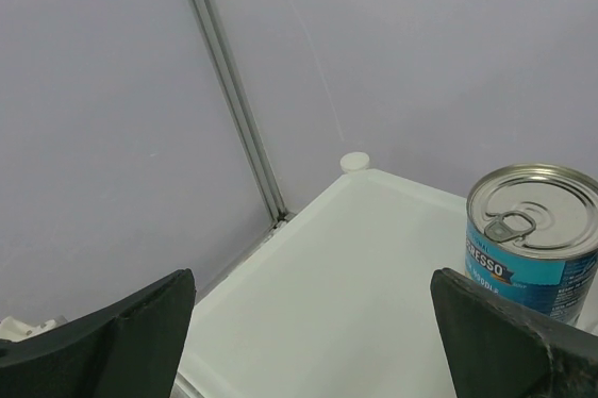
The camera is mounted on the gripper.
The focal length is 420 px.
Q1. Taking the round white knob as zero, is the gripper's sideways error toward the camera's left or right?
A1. left

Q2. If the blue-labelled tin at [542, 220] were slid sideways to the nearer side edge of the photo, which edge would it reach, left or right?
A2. right

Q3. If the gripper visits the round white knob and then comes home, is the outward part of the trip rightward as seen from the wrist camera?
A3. yes

